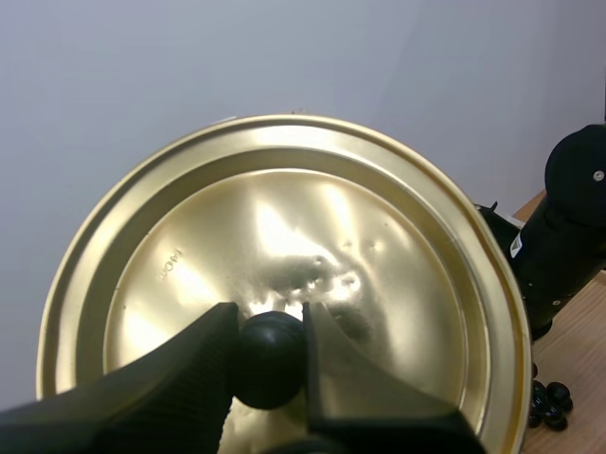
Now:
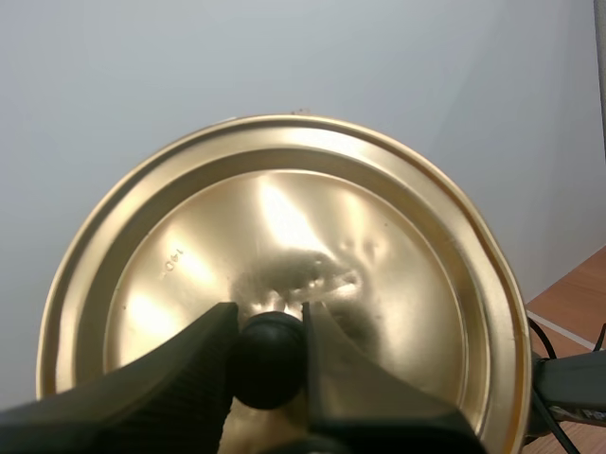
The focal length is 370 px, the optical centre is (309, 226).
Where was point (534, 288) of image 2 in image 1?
[522, 197]
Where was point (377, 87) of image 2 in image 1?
out of view
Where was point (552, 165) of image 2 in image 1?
[549, 50]
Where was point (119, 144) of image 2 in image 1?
out of view
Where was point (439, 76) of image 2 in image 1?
out of view
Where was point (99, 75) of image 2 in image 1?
out of view
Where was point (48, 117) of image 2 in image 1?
out of view
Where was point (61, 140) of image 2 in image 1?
out of view
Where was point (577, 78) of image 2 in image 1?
out of view
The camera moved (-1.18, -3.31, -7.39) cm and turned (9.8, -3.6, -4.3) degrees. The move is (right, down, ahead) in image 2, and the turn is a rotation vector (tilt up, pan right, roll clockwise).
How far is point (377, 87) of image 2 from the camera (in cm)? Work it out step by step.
Match in image 1: out of view, so can't triangulate
Estimated depth ≈ 46.5 cm
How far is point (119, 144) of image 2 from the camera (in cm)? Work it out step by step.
Match in image 1: out of view, so can't triangulate
Estimated depth ≈ 38.1 cm
